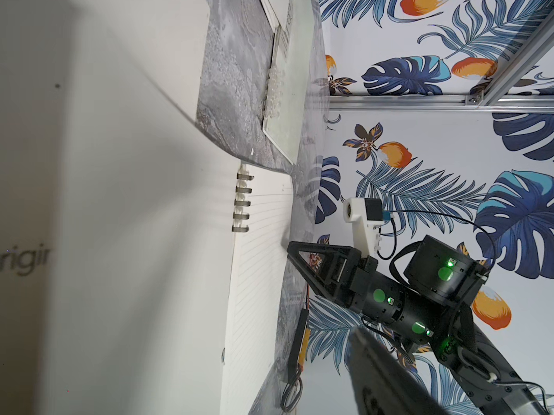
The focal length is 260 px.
1. The spot at pixel (297, 72): how much farther than the spot at pixel (200, 52)? Use centimetres. Round it. Number only.
19
2. The spot at pixel (270, 413): how much farther than the spot at pixel (198, 95)? Use centimetres. Round it. Number only.
30
3. The spot at pixel (246, 183): how much farther than the spot at pixel (194, 279)? Use centimetres. Round it. Number only.
6
